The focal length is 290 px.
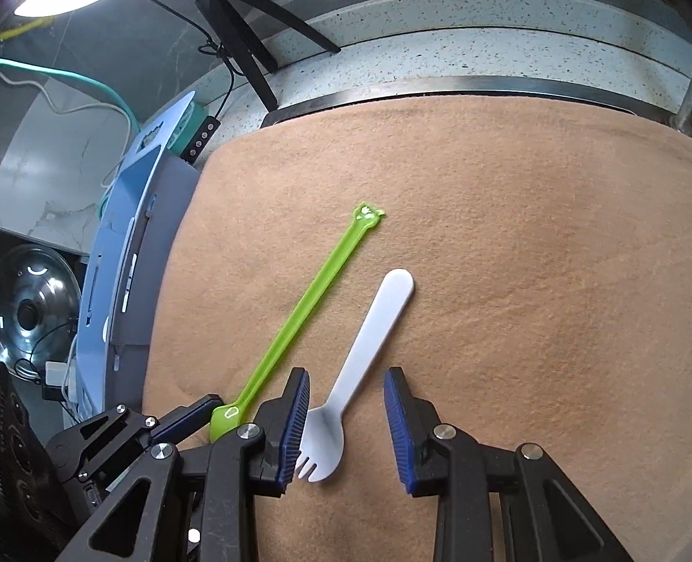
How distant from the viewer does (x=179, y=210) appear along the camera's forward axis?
0.237m

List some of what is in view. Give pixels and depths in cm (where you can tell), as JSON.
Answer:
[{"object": "shiny pot lid", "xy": [32, 312]}, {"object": "white spork", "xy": [349, 389], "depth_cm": 12.6}]

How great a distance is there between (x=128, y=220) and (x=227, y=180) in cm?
22.9

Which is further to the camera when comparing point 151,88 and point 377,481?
point 151,88

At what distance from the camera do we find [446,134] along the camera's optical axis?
13.4 cm

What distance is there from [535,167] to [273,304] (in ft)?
0.505

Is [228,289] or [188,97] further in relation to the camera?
[188,97]

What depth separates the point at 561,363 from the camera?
89 millimetres

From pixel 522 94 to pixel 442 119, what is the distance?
9.4cm

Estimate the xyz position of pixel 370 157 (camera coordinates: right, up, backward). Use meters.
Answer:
(0.013, 0.068, -0.152)

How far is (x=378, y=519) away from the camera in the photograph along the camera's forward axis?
0.105 meters

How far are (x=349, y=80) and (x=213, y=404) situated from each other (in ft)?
0.972

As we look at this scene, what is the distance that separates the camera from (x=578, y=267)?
0.304 feet

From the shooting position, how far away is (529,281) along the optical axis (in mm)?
102

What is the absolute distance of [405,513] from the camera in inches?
3.95

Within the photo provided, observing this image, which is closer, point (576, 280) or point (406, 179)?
point (576, 280)

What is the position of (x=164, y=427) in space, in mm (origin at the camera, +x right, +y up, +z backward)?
(-106, -84, -131)

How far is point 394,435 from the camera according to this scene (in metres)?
0.089
